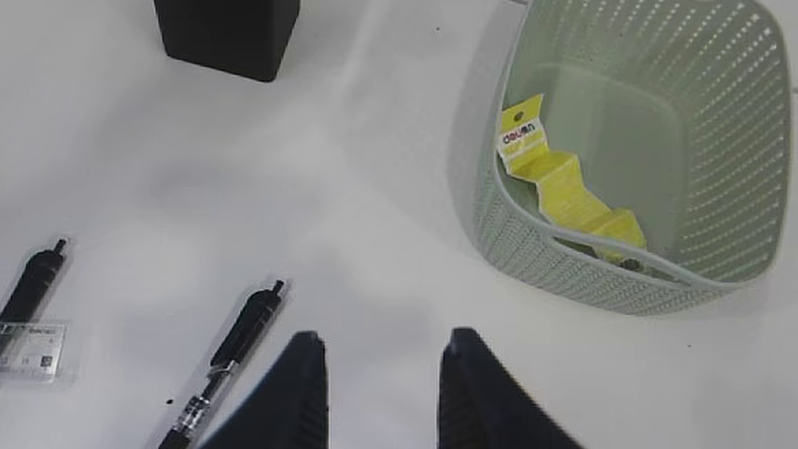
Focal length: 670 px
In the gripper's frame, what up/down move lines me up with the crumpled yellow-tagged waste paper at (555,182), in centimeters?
Down: 8.5 cm.

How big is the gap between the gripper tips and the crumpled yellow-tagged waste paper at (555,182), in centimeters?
Approx. 32.2 cm.

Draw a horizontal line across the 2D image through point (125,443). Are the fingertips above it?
Yes.

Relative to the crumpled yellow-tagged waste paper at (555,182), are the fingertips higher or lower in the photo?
Lower.

